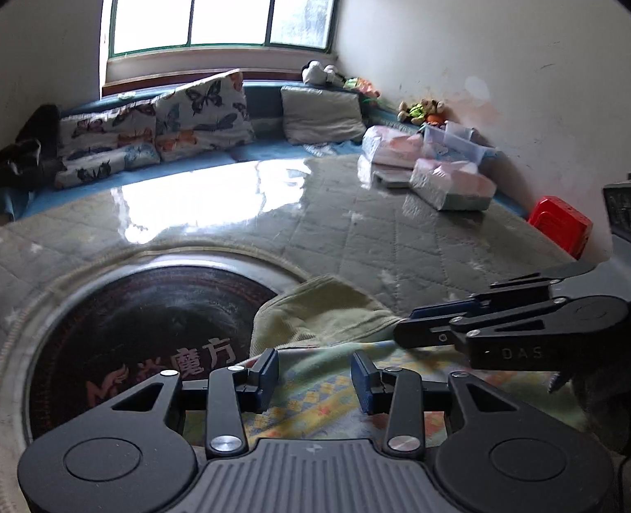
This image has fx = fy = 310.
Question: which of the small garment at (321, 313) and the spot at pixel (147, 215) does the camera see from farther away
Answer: the spot at pixel (147, 215)

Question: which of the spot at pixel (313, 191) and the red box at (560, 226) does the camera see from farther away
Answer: the red box at (560, 226)

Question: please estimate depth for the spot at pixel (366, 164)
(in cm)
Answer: 55.8 cm

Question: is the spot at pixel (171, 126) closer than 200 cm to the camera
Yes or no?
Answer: yes

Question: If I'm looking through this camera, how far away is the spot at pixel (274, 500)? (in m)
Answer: 0.039 m

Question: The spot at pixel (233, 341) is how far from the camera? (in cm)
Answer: 20.5 cm

